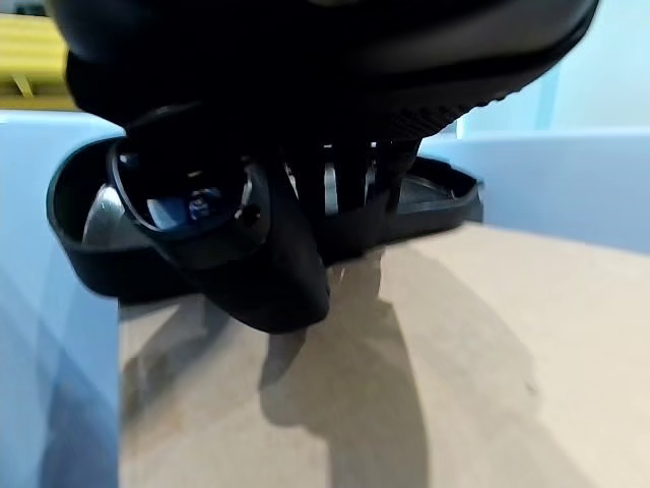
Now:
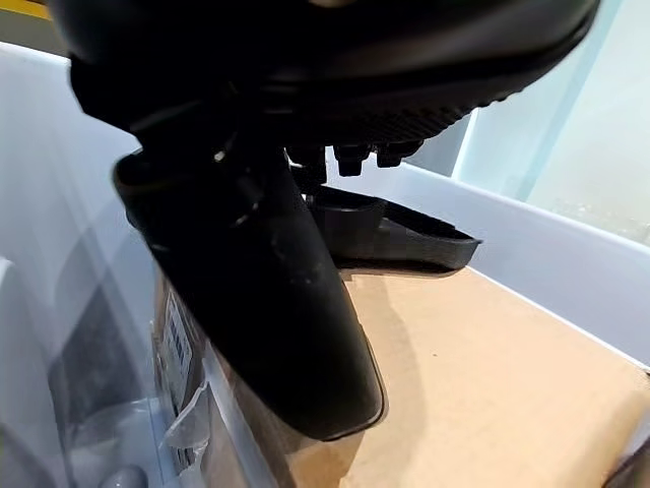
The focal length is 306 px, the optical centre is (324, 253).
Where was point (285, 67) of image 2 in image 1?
on the gripper
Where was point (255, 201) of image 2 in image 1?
on the gripper
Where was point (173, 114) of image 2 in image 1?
on the gripper
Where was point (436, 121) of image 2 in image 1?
on the gripper
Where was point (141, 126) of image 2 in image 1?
on the gripper
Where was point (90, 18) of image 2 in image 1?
on the gripper
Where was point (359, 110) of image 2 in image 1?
on the gripper
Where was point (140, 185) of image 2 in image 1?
on the gripper
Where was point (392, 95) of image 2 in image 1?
on the gripper
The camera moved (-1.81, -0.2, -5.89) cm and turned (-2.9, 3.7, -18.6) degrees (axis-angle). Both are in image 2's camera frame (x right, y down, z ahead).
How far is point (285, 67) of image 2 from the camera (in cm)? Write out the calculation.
Same point in image 1: it moves with the camera, so can't triangulate
Estimated depth ~ 5.4 cm
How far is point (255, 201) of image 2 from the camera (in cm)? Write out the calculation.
Same point in image 1: it moves with the camera, so can't triangulate
Estimated depth ~ 6.2 cm
